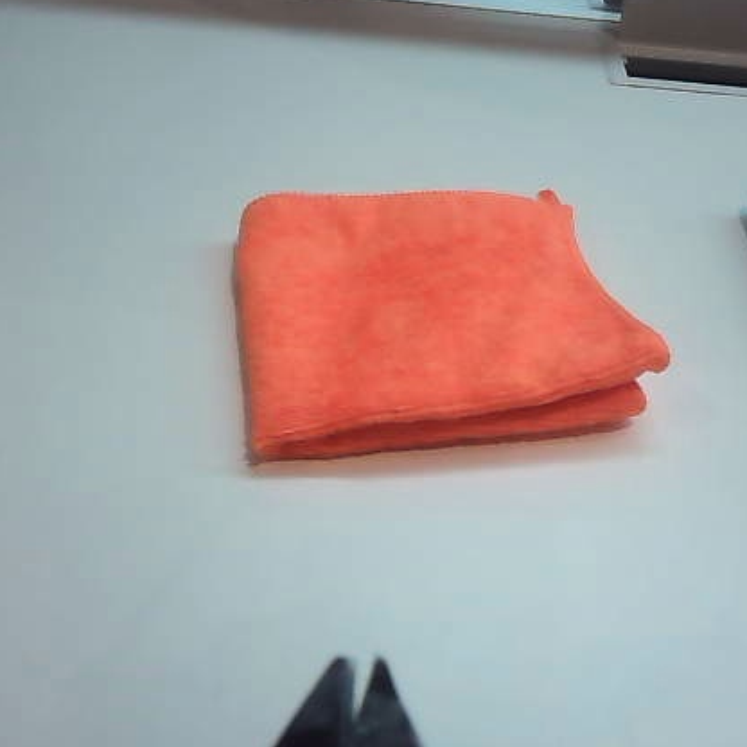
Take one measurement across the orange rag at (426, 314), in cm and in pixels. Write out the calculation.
Real span ~ 14.9 cm
Edge pixels: (241, 331), (613, 298)
Span in pixels = sqrt((613 - 241)**2 + (331 - 298)**2) = 373 px
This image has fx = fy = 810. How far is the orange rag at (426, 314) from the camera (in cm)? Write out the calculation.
Distance from the camera = focal length * real span / span in pixels = 810 * 14.9 / 373 = 32.4 cm
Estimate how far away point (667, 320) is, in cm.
36.4
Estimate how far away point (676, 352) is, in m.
0.344
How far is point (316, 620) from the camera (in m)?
0.233
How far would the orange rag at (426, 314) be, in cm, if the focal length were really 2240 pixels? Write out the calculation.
Distance from the camera = focal length * real span / span in pixels = 2240 * 14.9 / 373 = 89.5 cm
